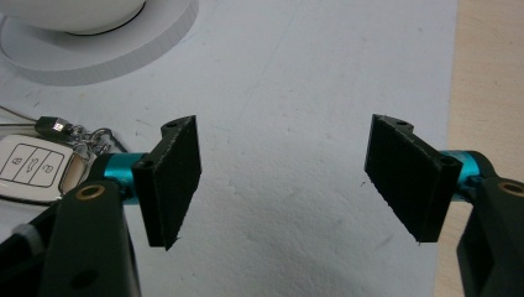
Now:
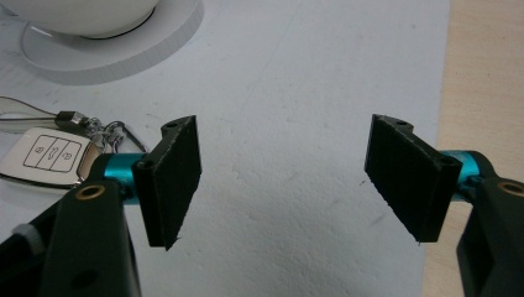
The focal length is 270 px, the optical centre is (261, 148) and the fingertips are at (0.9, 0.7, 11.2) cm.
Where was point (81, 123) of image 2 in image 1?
[64, 130]
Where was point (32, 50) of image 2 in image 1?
[11, 46]
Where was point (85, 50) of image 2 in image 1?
[70, 47]
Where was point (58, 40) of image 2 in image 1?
[40, 36]
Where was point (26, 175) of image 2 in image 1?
[2, 189]
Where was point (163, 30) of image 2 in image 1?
[155, 27]
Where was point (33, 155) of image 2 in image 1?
[10, 167]
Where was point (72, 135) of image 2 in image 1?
[53, 144]
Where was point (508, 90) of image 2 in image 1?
[516, 100]
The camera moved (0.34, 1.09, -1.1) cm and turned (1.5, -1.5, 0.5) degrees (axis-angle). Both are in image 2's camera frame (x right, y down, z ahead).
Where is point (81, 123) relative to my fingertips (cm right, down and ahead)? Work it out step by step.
Same point in image 1: (64, 130)
Lens distortion: small
Corrected for the turn = (64, 130) rotated by (-1.5, 1.5, -0.5) degrees = (75, 139)
Shift in y = 139 - 123 = 16 px
Pixels from centre = 139 - 148 = -9 px
Depth = (focal length · move down - pixels from centre · move ahead) / shift = (270 · 1.09 - (-9) · (-1.1)) / 16 = (294.3 - 9.9) / 16 = 284.4 / 16 = 17.8 cm
Right of the camera = (x - centre x) · depth / focal length = (81 - 261) · 17.8 / 270 = -11.9 cm
Down from the camera = (y - centre y) · depth / focal length = (123 - 148) · 17.8 / 270 = -1.6 cm
Offset = (right, down, depth) - fingertips = (-11.9, -1.6, 17.8) - (0.9, 0.7, 11.2) = (-12.8, -2.3, 6.6) cm
Would closing now pinch that exact spot? no
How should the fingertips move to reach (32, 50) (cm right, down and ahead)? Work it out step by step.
Same point in image 1: (11, 46)
Lens distortion: small
Corrected for the turn = (11, 46) rotated by (-1.5, 1.5, -0.5) degrees = (25, 58)
Shift in y = 58 - 50 = 8 px, too small to triangulate
Estimated depth ≈ 23.0 cm
Right of the camera ≈ -19.7 cm
Down from the camera ≈ -8.4 cm
Offset = (right, down, depth) - fingertips = (-19.7, -8.4, 23.0) - (0.9, 0.7, 11.2) = (-20.6, -9.1, 11.8) cm
Would closing now pinch that exact spot? no
